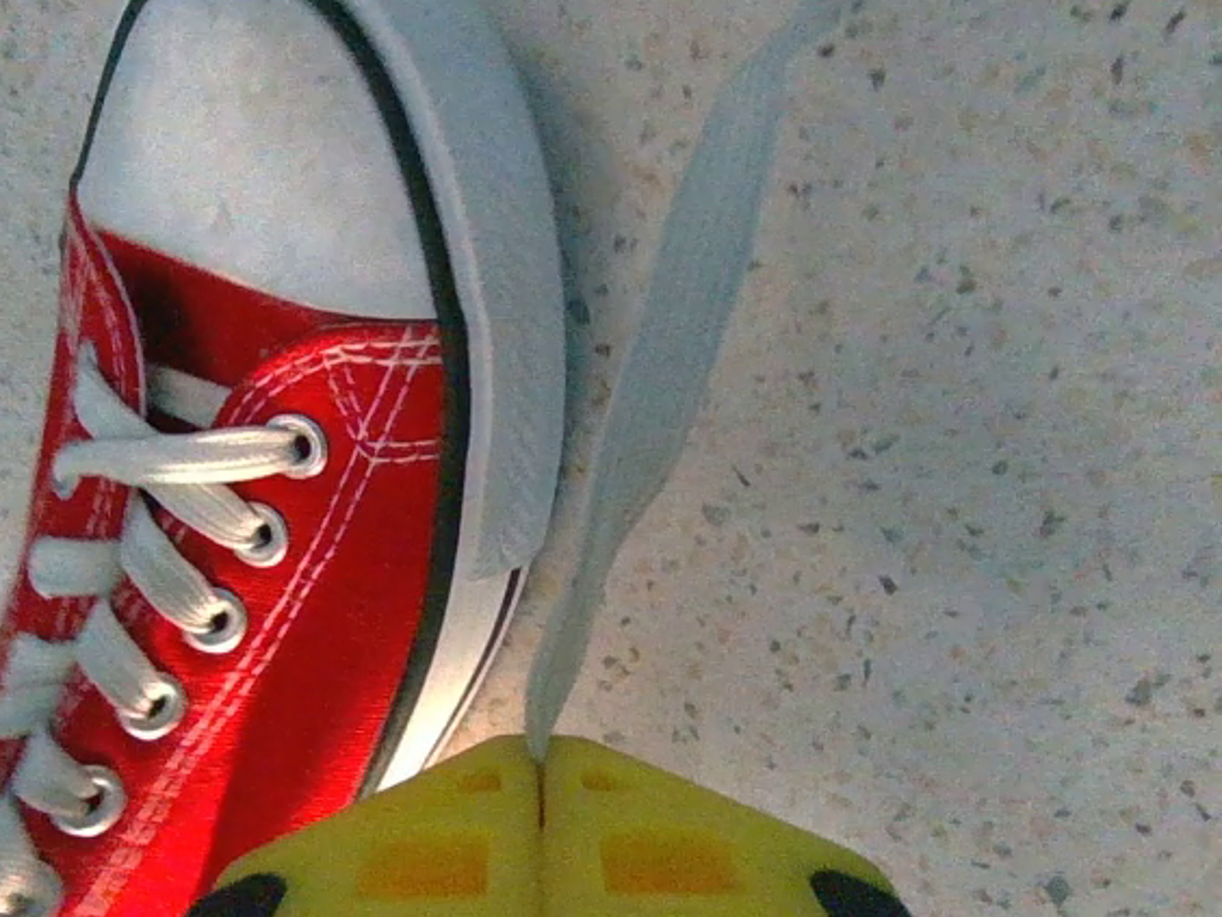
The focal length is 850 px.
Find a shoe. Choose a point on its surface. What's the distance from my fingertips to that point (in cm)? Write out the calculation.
Where the fingertips would meet: at (544, 781), depth ≈ 9.3 cm
Shoe: at (295, 480), depth ≈ 12.3 cm
Ahead = object depth - fingertip depth = 12.3 - 9.3 = 3.0 cm
Right of the fingertips ≈ -3.6 cm
Down from the fingertips ≈ -3.3 cm
Straight-line distance = √(ahead² + right² + down²) = √(3.0² + (-3.6)² + (-3.3)²) = 5.7 cm
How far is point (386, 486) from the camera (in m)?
0.12
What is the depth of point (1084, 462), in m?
0.12
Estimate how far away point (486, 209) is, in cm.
12.0
